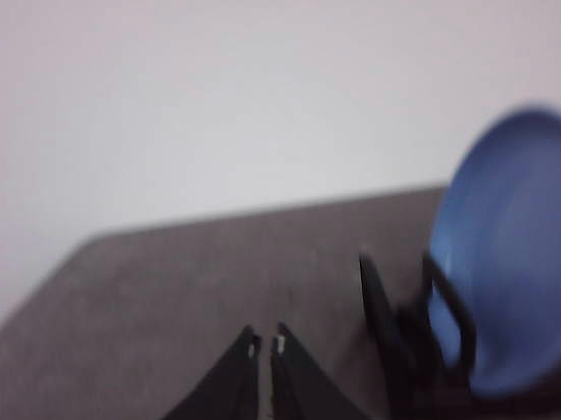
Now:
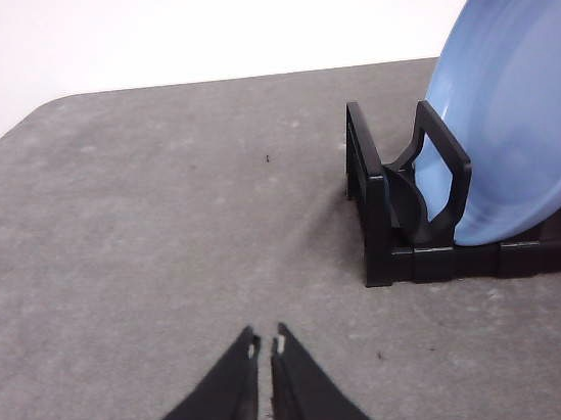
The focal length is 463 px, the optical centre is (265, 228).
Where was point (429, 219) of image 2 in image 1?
[445, 366]
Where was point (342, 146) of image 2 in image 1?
[359, 284]
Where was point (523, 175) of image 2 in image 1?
[526, 326]
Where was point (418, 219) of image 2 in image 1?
[435, 365]
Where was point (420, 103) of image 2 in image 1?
[425, 252]
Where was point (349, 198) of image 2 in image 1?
[370, 340]
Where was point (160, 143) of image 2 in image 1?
[191, 280]
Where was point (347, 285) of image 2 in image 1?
out of view
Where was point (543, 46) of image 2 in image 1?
[527, 210]
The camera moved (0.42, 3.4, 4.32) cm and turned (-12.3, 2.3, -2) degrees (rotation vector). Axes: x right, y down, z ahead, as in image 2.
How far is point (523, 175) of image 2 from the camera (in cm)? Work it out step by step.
Same point in image 1: (526, 326)
Lens distortion: small
Without the rotation = (526, 326) rotated by (12.3, -2.3, 2) degrees = (495, 232)
Parallax in y = 232 - 175 = 57 px
Pixels from centre = 232 - 228 = 4 px
Depth = (focal length * move down - pixels from centre * move ahead) / parallax = (463 * 3.4 - 4 * 4.32) / 57 = (1574.2 - 17.28) / 57 = 1556.92 / 57 = 27.3 cm
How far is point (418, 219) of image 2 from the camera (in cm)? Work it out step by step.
Same point in image 1: (435, 365)
Lens distortion: small
Without the rotation = (435, 365) rotated by (12.3, -2.3, 2) degrees = (405, 266)
Parallax in y = 266 - 219 = 47 px
Pixels from centre = 266 - 228 = 38 px
Depth = (focal length * move down - pixels from centre * move ahead) / parallax = (463 * 3.4 - 38 * 4.32) / 47 = (1574.2 - 164.16) / 47 = 1410.04 / 47 = 30.0 cm
